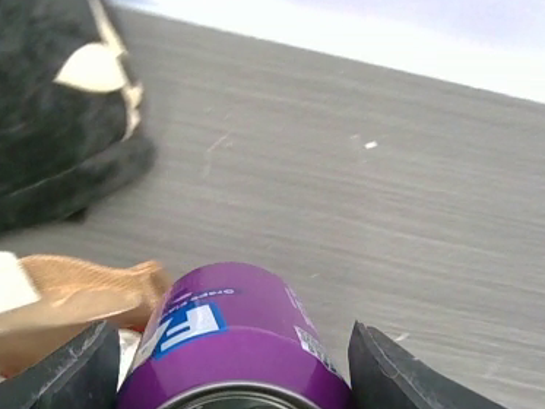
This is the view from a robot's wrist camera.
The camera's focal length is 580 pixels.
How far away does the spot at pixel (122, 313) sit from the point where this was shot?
Estimated at 32.6cm.
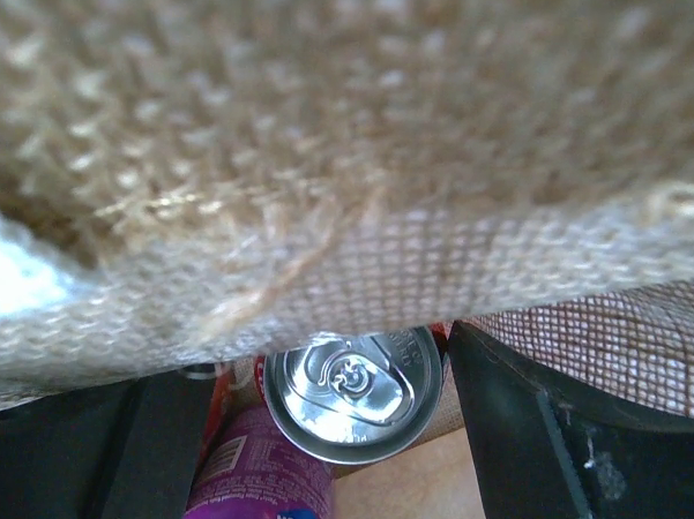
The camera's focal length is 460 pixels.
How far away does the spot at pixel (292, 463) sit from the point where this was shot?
Estimated at 18.3cm.
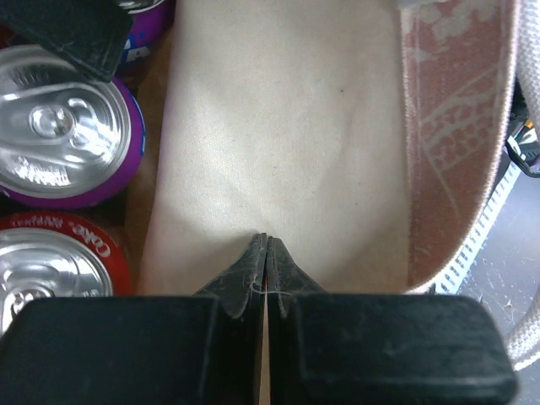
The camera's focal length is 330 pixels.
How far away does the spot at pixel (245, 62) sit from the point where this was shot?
Estimated at 14.9cm.
